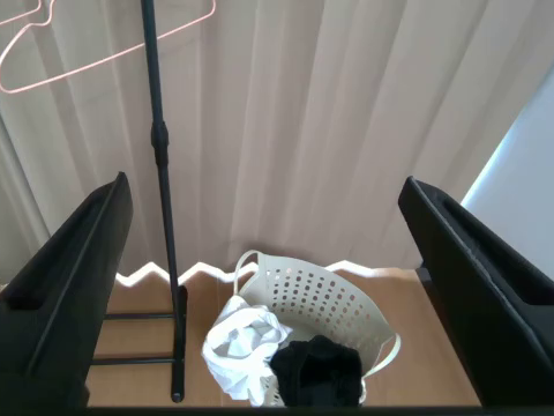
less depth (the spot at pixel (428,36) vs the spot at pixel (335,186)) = the spot at pixel (428,36)
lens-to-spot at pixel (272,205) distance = 128cm
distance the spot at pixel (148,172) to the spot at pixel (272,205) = 42cm
